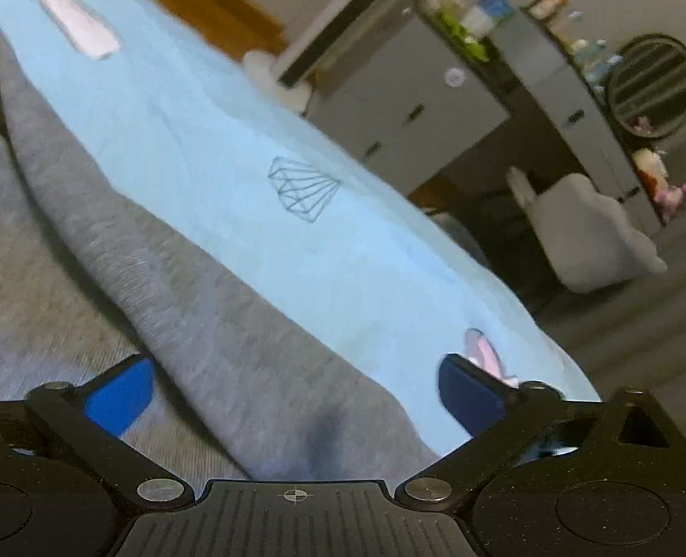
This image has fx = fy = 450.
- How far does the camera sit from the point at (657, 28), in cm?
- 116.1 centimetres
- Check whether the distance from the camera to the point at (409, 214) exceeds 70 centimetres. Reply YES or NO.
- NO
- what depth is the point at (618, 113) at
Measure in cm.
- 142.0 centimetres
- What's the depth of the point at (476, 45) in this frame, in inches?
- 46.8 inches
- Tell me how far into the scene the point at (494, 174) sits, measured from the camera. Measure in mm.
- 1400 millimetres
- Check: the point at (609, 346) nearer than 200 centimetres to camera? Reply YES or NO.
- YES
